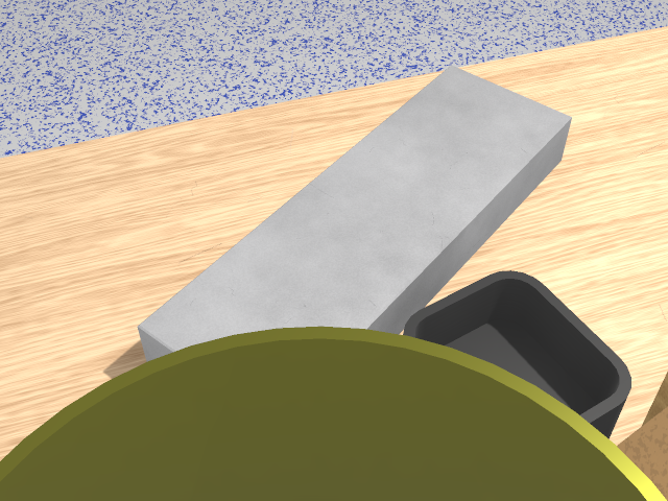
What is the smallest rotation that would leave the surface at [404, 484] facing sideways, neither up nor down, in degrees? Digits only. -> 0
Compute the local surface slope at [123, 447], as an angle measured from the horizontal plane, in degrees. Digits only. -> 90
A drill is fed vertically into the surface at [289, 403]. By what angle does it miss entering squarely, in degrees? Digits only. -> 90
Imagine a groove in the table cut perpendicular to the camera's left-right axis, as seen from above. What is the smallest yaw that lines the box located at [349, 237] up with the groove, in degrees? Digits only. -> 39
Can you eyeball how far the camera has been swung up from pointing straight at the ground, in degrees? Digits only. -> 43
